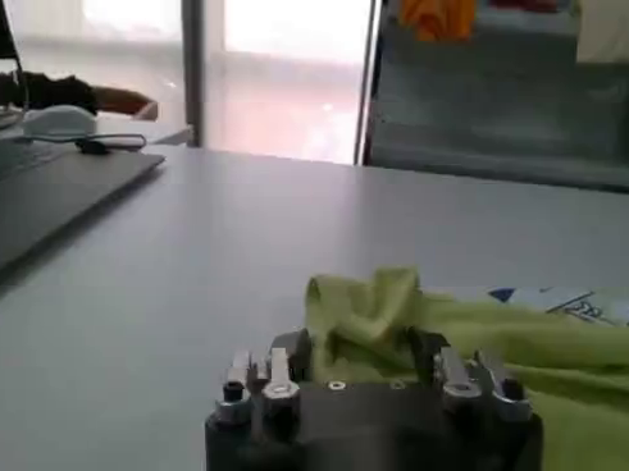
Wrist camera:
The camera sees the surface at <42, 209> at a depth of 34.8 cm.
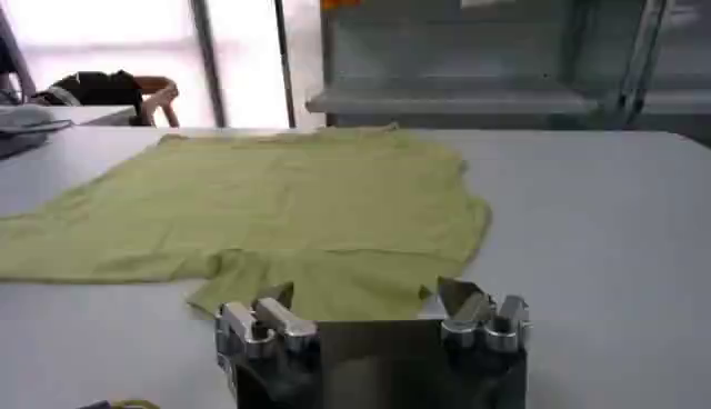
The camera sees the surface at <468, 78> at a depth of 141.5 cm.
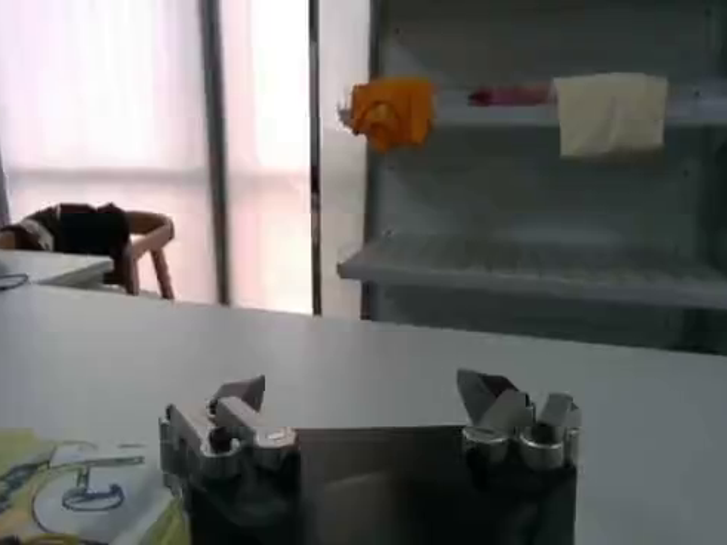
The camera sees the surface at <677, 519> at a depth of 29.9 cm.
